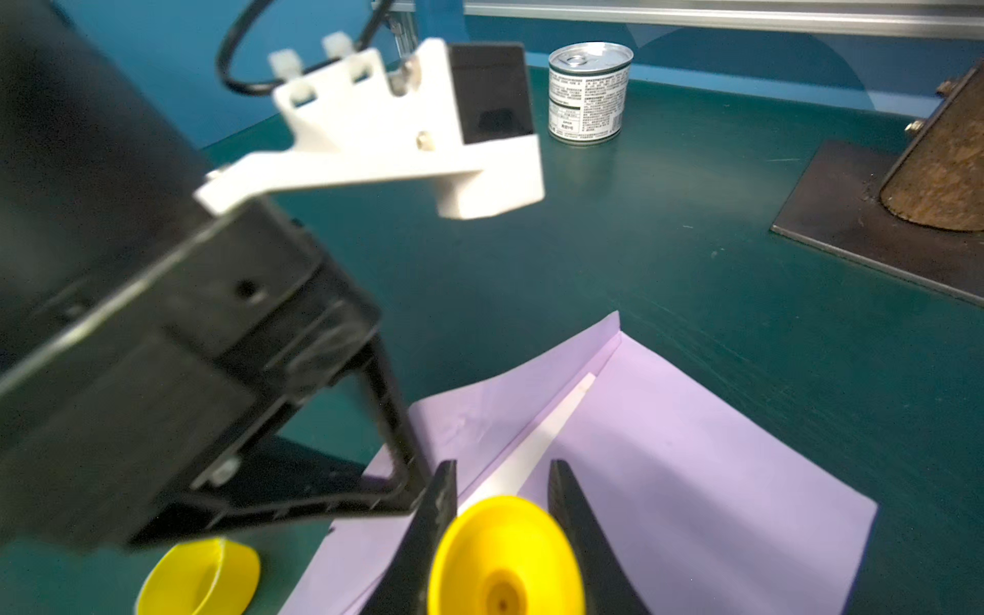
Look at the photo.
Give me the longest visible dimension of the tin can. 0.103 meters
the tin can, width 0.073 meters
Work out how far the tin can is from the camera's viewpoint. 0.322 meters
